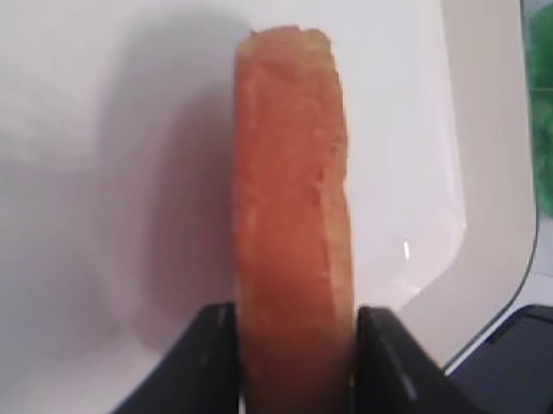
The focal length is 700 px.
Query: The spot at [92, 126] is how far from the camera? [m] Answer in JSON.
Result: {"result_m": 0.157}
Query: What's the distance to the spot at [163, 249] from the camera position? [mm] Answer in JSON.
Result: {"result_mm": 176}
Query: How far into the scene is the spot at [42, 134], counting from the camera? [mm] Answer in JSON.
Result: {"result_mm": 150}
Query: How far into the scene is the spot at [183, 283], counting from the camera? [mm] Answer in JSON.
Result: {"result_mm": 182}
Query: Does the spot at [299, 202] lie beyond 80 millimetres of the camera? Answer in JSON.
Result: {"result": true}
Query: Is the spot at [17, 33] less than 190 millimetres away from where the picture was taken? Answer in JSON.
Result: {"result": true}
